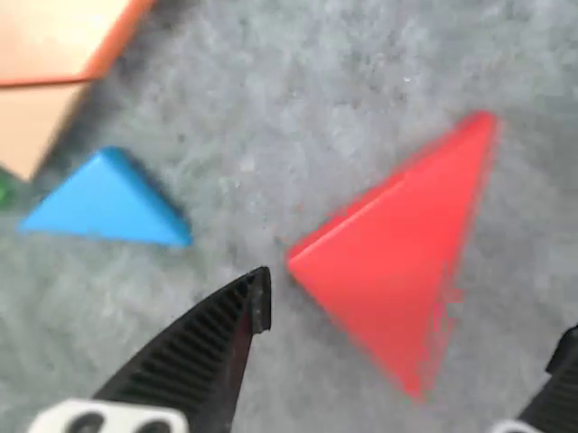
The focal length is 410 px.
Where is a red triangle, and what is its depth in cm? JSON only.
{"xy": [396, 271], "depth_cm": 12.4}
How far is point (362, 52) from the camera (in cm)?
10.6
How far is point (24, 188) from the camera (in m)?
0.122
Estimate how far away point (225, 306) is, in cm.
10.6
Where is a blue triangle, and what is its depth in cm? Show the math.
Location: (108, 212)
Edges: (105, 237), (115, 147)
Size in pixels = √((115 - 105)² + (237 - 147)²) = 91 px
True size ≈ 2.7 cm
Distance = focal length × true size / size in pixels = 410 × 2.7 / 91 = 12.2 cm
